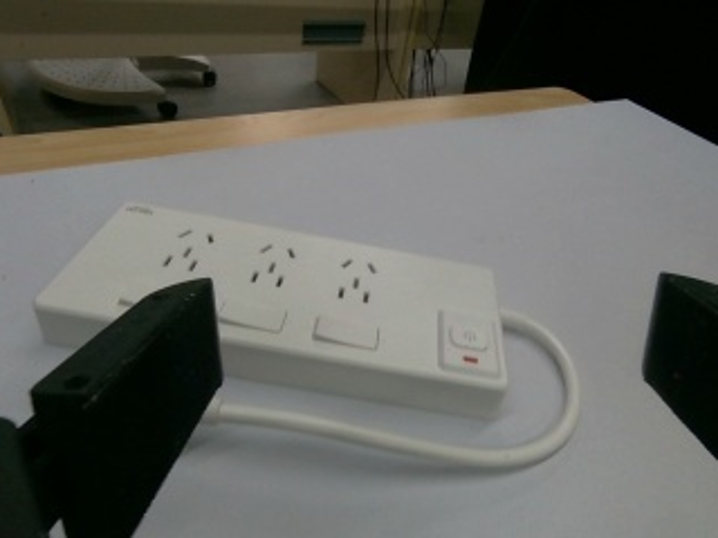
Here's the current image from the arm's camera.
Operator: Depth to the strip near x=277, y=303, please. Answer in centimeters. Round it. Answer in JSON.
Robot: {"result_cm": 23}
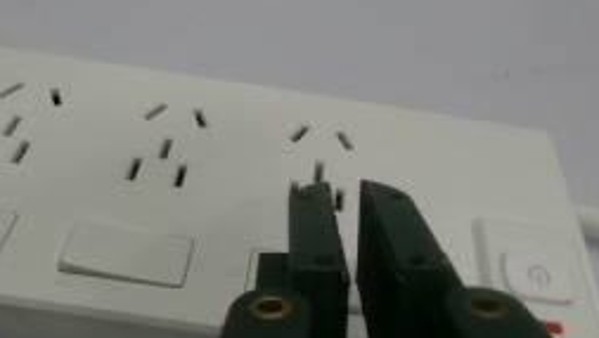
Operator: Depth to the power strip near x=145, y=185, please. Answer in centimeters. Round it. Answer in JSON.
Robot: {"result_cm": 14}
